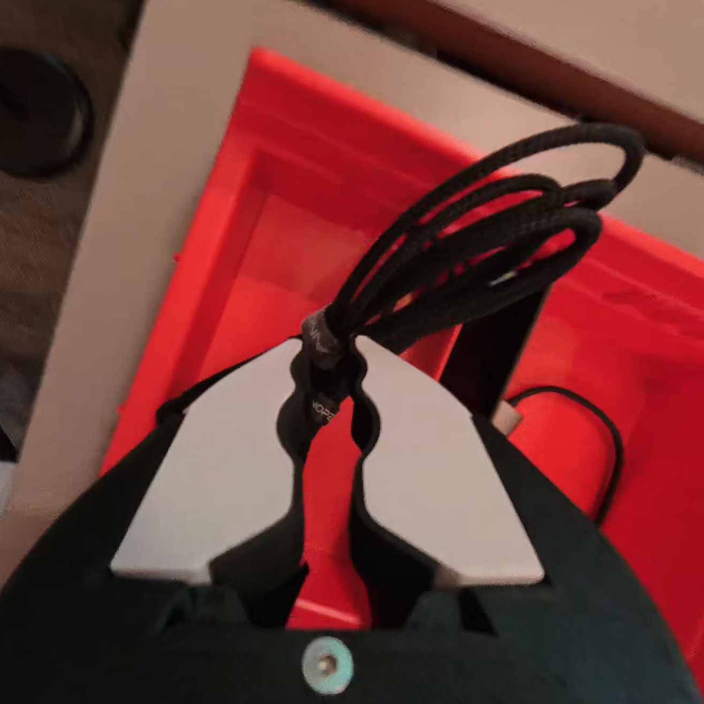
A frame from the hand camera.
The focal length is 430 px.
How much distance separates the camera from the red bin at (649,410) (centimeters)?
The red bin at (649,410) sits about 27.5 cm away.
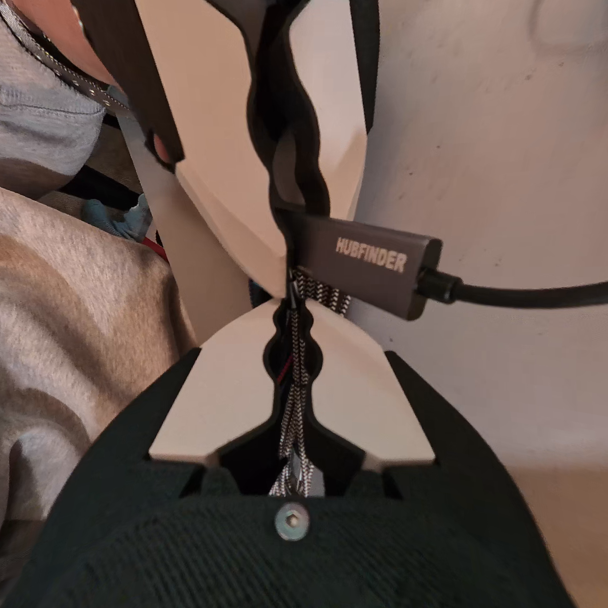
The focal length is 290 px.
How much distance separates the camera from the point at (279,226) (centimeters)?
The point at (279,226) sits about 10.1 cm away.
